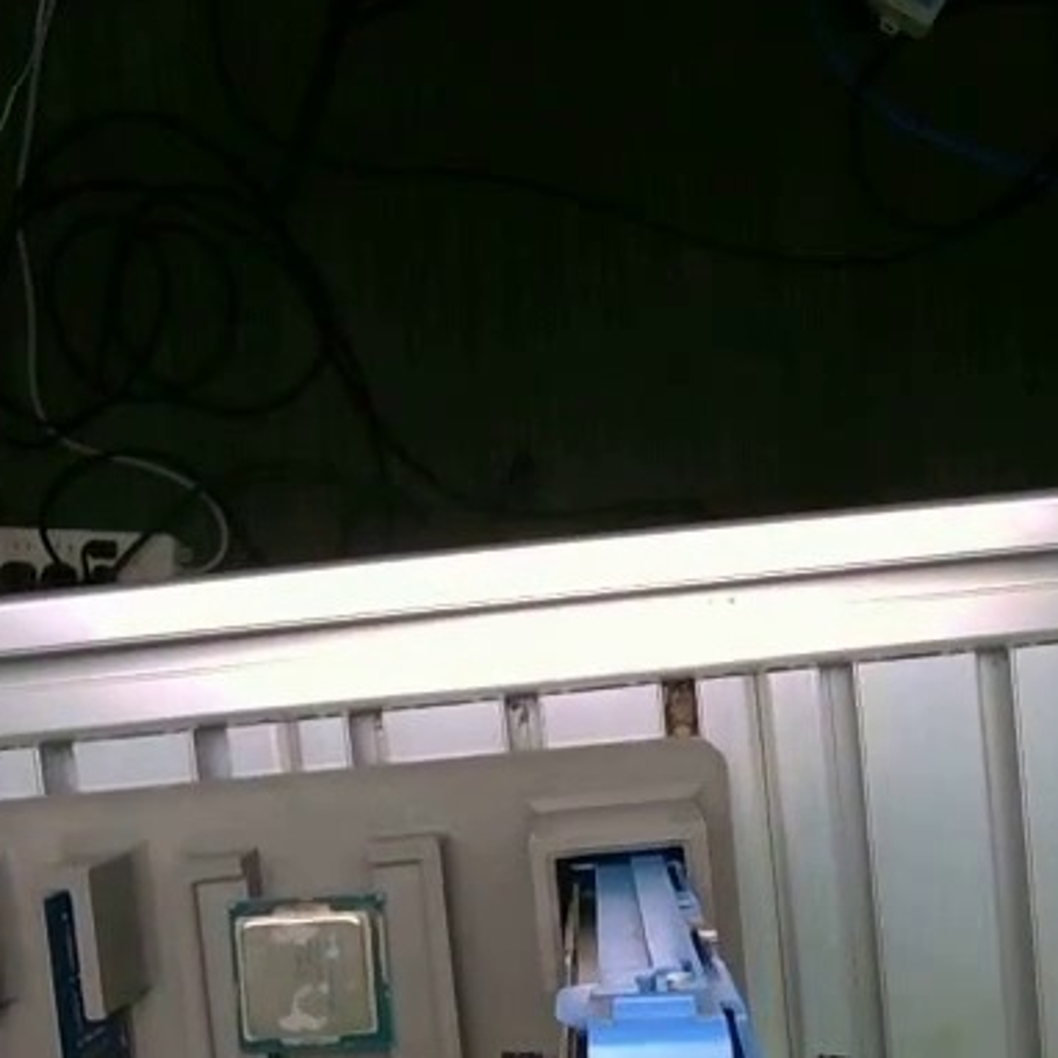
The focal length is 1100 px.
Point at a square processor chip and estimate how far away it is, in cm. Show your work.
Position in the image: (311, 992)
Opposite edges: (306, 901), (314, 1048)
Size in the image = sqrt((314 - 306)**2 + (1048 - 901)**2) = 147 px
Actual size ~ 3.6 cm
Distance = focal length * actual size / size in the image = 1100 * 3.6 / 147 = 26.9 cm
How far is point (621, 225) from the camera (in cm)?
108.9
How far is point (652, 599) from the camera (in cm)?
27.7
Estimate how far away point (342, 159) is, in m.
1.086
